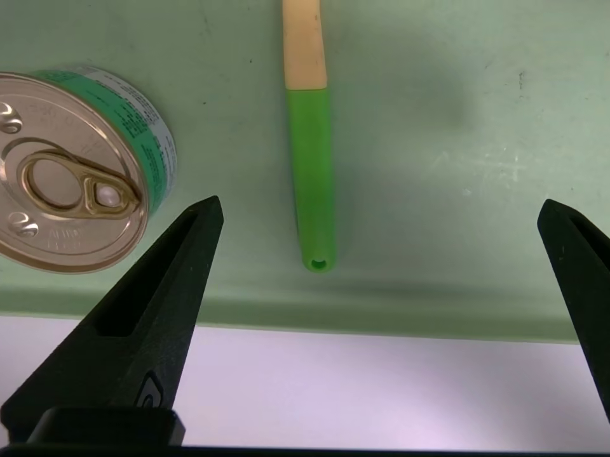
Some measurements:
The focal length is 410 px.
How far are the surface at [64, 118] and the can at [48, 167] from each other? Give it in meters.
0.019
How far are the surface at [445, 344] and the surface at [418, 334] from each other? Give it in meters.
0.026
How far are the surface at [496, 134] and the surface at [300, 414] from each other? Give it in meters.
0.183
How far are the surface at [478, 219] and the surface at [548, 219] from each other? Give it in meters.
0.060
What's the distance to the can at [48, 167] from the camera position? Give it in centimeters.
13.4
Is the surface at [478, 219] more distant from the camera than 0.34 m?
No.
